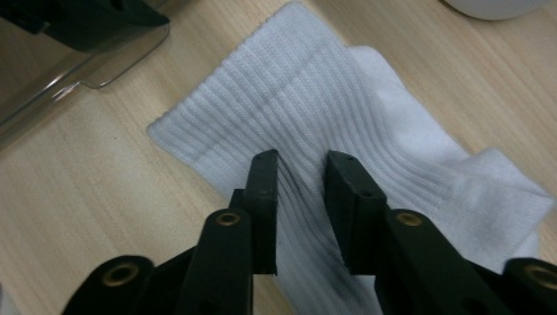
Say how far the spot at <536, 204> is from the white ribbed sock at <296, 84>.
3.2 inches
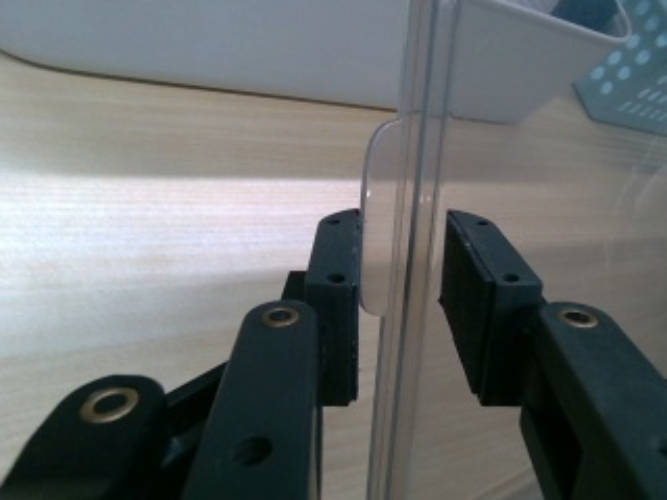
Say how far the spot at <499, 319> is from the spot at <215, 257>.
4.6 inches
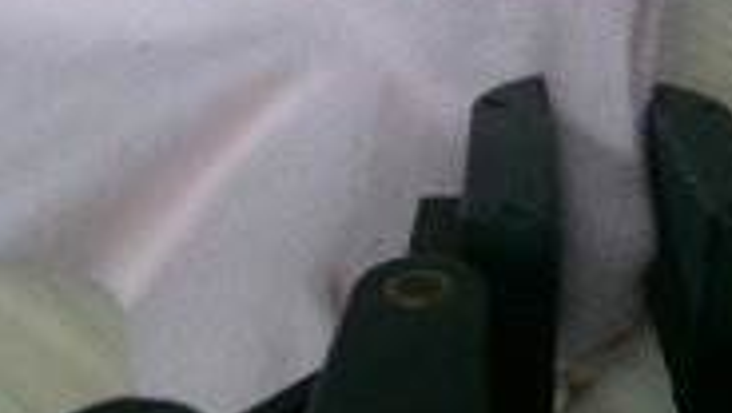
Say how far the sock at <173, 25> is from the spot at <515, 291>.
2.1 inches
